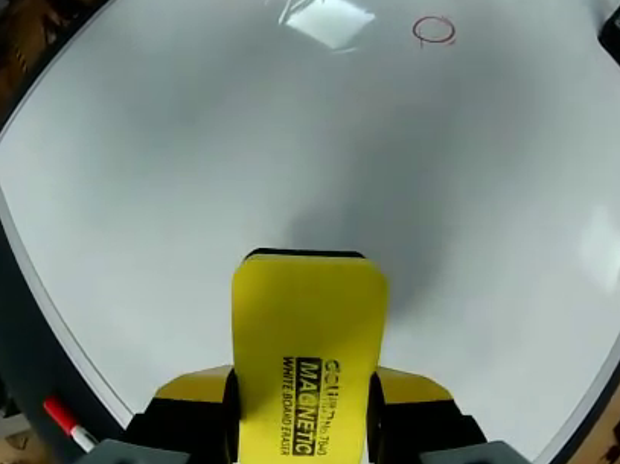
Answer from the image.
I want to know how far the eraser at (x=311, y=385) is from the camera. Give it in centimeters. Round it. 9
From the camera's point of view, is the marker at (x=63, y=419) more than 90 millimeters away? Yes
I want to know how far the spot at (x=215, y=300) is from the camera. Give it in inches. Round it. 7
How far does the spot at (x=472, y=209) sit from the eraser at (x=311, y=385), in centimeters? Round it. 14
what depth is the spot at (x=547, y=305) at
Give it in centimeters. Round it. 16
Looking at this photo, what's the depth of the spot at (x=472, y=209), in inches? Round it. 7
